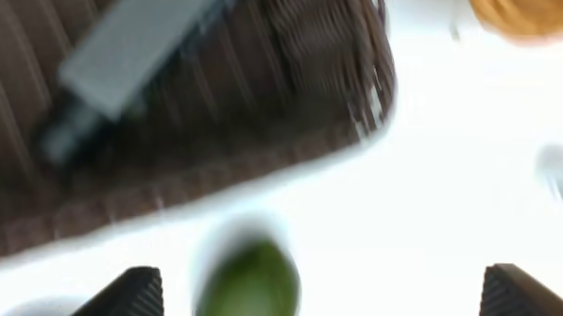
Would pushing the pump bottle at (143, 22) toward the lime send it rightward in this image?
Answer:
yes
In a y-up frame laid over the photo, is the y component of the offset vector from the pump bottle at (143, 22) toward the lime positive or negative?
Answer:
negative
If a laser pointer's dot moved from the lime to the pump bottle at (143, 22) on a screen displaying this picture, would it travel left or right?
Answer:
left
